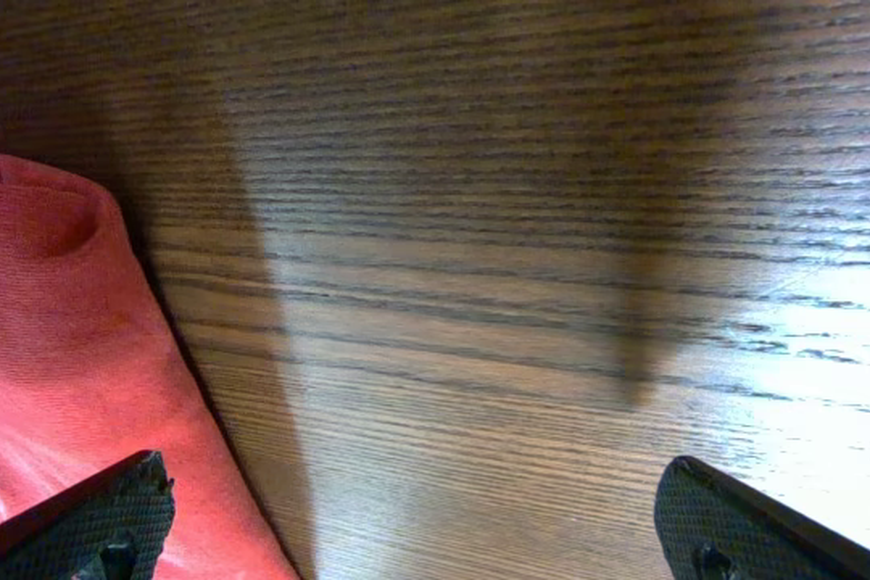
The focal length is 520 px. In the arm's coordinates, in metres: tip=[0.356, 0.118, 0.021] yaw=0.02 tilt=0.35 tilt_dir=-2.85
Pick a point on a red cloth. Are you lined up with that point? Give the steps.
Red cloth: at (49, 381)
Spot straight below the gripper: (459, 375)
Offset right in the picture ≈ -0.098 m
Offset up in the picture ≈ -0.008 m
Picture right, in the arm's axes = (cos(yaw), sin(yaw)) = (cos(0.02), sin(0.02)) = (1.000, 0.020)
Picture up, in the arm's axes = (-sin(yaw), cos(yaw)) = (-0.020, 1.000)
Move = offset right × picture right + offset up × picture up = -0.098 × (1.000, 0.020) + (-0.008) × (-0.020, 1.000) = (-0.098, -0.010) m
New position = tip + move = (0.356, 0.118) + (-0.098, -0.010) = (0.258, 0.108) m
Length of the move = √((-0.098)² + (-0.010)²) = 0.099 m
Lined up (within 0.02 m)? 0.099 ≥ 0.02, so no
